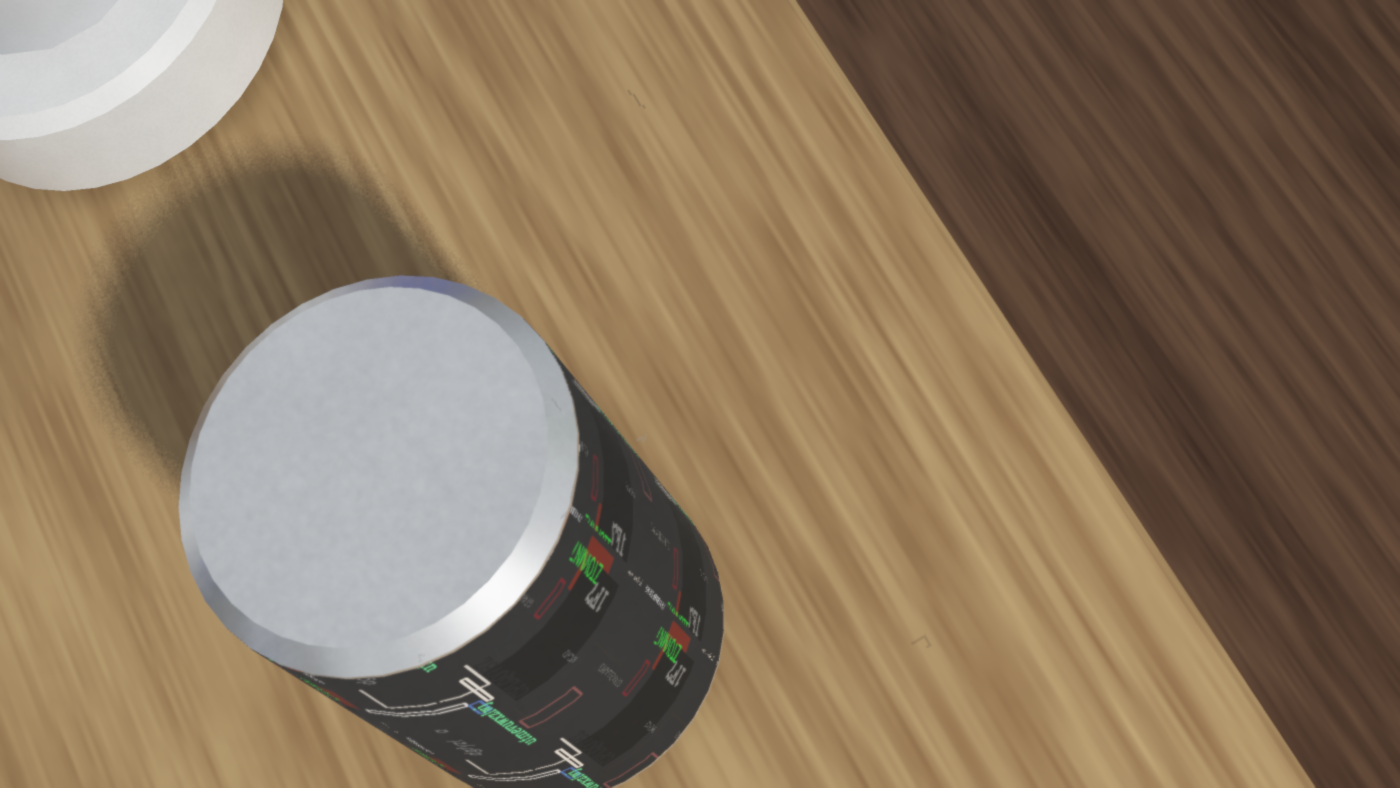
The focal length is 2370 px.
### What's the distance from my viewpoint to the can @ column 450, row 539, in centimetres? Return JSON.
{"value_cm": 39.9}

### Tell which is farther away: the point at column 355, row 698 or the point at column 108, row 301. Return JSON.
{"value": "point at column 108, row 301"}

### How much distance separates the camera from the point at column 316, row 589, in centimetres? Return JSON.
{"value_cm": 40.2}

### The point at column 383, row 563 — depth, in centimetres? Return JSON.
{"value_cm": 40.1}

### How far from the camera would you say the point at column 376, row 509 is, in centimetres? Return JSON.
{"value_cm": 40.5}

### Measure the point at column 383, row 563 to the can @ column 450, row 539, straight line. [centimetres] Return JSON.
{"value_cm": 1.2}

### For this image, determine the depth of the point at column 237, row 644. [centimetres] Return JSON.
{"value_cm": 52.6}

### Quick one: depth of the point at column 1228, row 727, in centimetres? Return JSON.
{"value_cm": 46.4}

